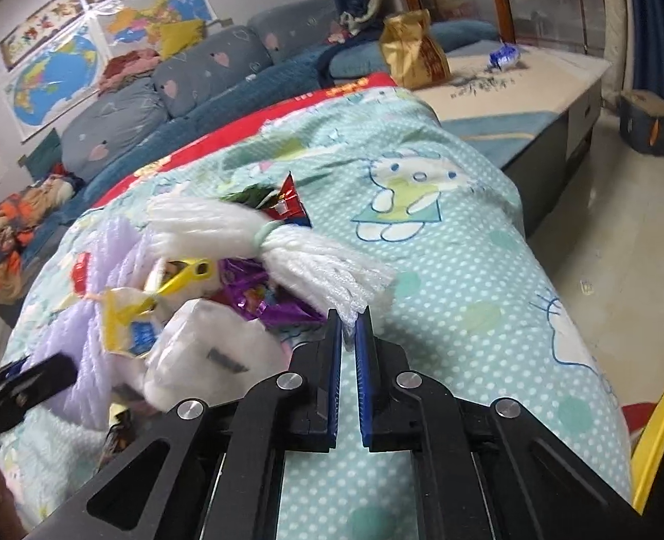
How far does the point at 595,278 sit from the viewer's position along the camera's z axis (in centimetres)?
67.6

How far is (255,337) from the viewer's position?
5.08 inches

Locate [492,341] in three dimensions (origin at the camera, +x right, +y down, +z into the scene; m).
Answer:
(0.082, 0.038, 0.145)

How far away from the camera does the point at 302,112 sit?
18.52 inches

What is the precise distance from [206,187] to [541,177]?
29.67 inches

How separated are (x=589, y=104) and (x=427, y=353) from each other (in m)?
1.218

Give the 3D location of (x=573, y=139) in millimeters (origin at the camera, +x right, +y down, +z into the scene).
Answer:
(778, -405, 736)

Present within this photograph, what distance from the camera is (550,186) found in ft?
2.491

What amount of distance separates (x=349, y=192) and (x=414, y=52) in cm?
77.6

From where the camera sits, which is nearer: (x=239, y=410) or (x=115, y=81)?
(x=239, y=410)

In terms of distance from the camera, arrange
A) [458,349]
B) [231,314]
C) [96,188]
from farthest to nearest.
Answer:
[96,188]
[458,349]
[231,314]

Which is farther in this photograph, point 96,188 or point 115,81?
point 115,81

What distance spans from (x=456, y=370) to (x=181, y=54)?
284.0cm

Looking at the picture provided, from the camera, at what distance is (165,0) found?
1711 mm

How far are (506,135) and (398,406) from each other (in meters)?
0.647

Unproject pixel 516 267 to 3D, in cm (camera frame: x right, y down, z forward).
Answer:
(11.4, 0.0, 17.3)

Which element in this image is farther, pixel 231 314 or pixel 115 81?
pixel 115 81

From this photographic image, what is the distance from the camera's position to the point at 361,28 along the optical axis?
6.300 ft

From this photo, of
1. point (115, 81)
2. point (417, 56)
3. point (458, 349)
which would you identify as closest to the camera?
point (458, 349)

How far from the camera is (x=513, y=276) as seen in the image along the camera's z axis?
0.550ft

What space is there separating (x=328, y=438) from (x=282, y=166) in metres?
0.289

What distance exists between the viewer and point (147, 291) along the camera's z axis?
169mm

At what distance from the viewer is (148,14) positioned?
5.590 ft
